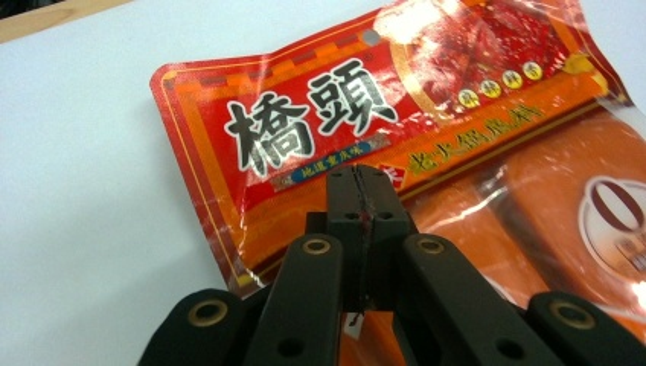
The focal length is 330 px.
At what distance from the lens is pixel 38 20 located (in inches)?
6.75

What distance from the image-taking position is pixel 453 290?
2.28 inches

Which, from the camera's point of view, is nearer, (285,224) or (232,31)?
(285,224)

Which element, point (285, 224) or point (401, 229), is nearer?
point (401, 229)

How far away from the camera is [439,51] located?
0.143 m

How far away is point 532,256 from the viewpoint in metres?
0.108

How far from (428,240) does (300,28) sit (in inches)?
5.15

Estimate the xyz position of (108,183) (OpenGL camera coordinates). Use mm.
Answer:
(-84, 0, -130)

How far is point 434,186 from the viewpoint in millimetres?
111

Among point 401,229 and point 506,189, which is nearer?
point 401,229

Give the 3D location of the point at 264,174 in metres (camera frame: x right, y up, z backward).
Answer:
(-0.022, 0.003, -0.123)

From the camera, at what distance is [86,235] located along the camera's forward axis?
0.399 feet

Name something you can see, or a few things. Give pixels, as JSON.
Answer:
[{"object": "header band", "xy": [293, 89]}]

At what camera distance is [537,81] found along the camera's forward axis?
141 mm

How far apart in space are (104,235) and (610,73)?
216mm

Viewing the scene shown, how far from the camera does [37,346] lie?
0.352 feet

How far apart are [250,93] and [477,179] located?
95mm

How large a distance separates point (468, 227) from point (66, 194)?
0.489 feet
